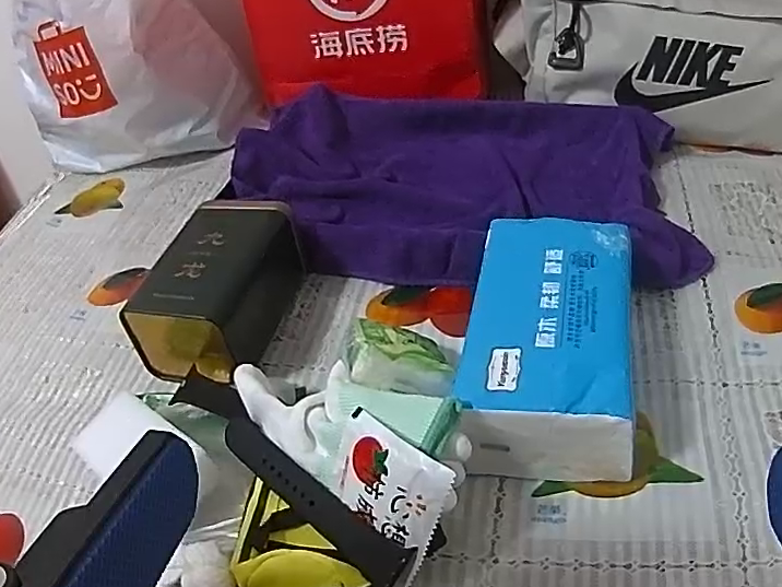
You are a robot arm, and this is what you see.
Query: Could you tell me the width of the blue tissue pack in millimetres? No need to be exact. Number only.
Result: 85
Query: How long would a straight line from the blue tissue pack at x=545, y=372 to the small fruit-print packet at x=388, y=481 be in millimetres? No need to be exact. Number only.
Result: 92
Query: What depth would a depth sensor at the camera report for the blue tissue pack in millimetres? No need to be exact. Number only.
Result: 320
